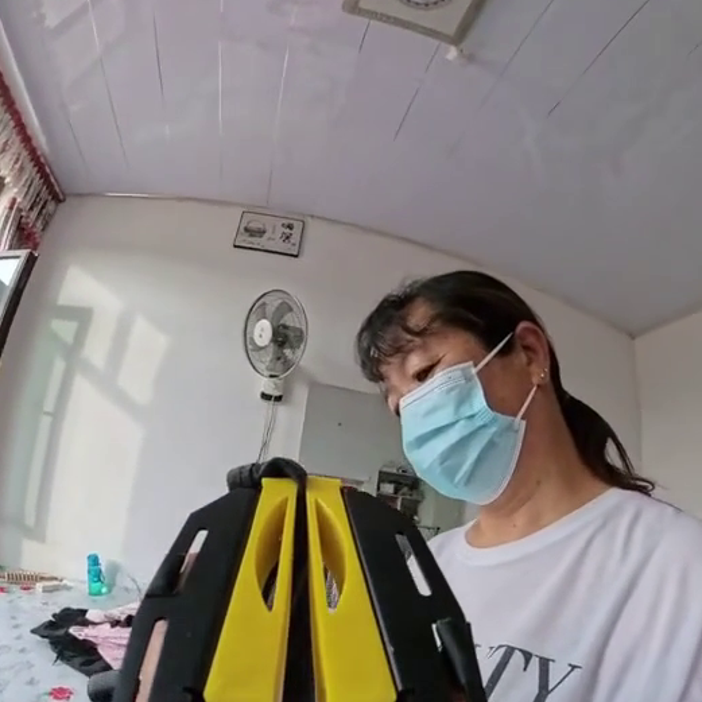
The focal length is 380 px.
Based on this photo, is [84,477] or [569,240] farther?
[569,240]

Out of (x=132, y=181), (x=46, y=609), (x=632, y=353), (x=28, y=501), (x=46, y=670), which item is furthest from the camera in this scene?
(x=632, y=353)

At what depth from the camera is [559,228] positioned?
267.7 centimetres

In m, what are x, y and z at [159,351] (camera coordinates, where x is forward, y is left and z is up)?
(2.424, 1.290, 0.061)

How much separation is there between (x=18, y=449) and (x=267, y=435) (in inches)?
72.14

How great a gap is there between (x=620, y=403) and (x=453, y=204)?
238.3 centimetres

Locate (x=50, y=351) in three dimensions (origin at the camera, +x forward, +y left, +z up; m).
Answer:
(2.239, 2.121, 0.158)

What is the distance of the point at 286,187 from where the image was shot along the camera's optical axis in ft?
9.08

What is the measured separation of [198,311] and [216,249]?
0.52m

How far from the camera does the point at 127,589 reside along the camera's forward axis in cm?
185.0

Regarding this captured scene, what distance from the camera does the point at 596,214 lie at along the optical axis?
2447mm

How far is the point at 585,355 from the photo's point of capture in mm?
3235

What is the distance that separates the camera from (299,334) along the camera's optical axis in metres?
2.43

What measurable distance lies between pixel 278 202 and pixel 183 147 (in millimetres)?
821

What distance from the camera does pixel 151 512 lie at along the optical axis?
2.07 meters

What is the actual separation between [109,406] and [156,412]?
351 mm

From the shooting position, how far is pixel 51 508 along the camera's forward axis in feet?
6.24

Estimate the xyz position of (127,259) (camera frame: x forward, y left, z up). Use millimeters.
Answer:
(2584, 1619, 788)

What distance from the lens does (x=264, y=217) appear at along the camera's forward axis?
2.93m

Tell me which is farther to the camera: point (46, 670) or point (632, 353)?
point (632, 353)

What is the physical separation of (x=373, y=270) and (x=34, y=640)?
124.72 inches

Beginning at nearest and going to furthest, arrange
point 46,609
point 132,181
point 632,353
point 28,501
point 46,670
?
point 46,670, point 46,609, point 28,501, point 132,181, point 632,353
